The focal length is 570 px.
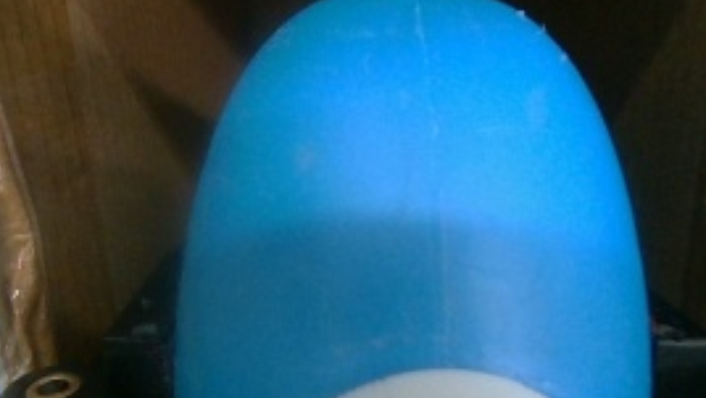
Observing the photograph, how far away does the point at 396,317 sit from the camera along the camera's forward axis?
6.0 cm

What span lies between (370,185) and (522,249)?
0.060 ft

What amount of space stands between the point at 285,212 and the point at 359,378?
20 millimetres

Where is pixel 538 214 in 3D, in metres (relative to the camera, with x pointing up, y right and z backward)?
(-0.002, 0.021, -0.065)

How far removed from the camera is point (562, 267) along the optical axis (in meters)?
0.07

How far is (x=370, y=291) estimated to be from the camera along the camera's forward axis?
60mm

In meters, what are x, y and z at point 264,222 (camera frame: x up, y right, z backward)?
(-0.003, -0.010, -0.064)

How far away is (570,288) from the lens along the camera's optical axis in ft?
0.21

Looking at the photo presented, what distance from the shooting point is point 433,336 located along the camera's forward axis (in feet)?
0.20

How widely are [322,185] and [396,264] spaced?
0.039 feet

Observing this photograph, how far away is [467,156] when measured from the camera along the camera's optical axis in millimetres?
64

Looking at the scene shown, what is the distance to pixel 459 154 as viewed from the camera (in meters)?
0.06

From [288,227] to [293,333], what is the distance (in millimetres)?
12

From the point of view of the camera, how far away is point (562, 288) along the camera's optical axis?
6.5 centimetres

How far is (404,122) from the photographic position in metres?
0.07

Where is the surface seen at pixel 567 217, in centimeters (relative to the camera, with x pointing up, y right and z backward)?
(-0.2, 2.4, -6.7)

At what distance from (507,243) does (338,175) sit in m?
0.02
